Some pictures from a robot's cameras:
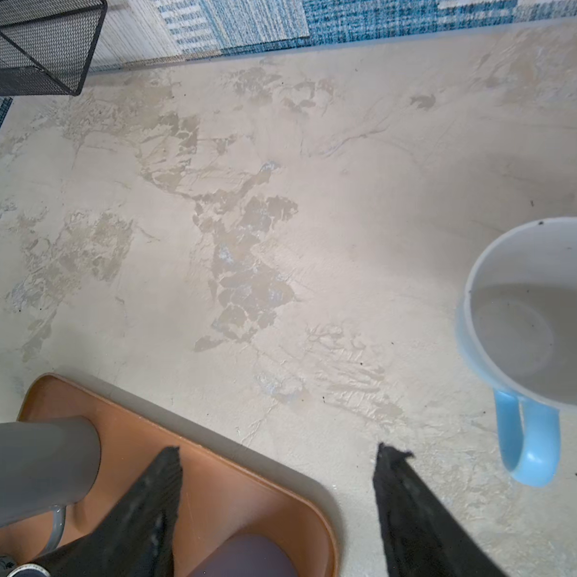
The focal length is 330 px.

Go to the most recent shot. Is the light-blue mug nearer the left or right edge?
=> right
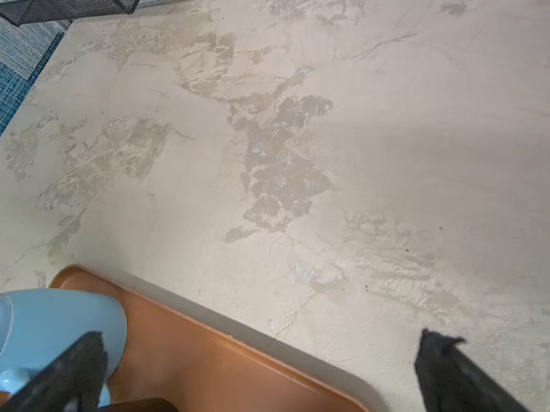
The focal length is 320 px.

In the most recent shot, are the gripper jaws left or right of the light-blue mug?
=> right
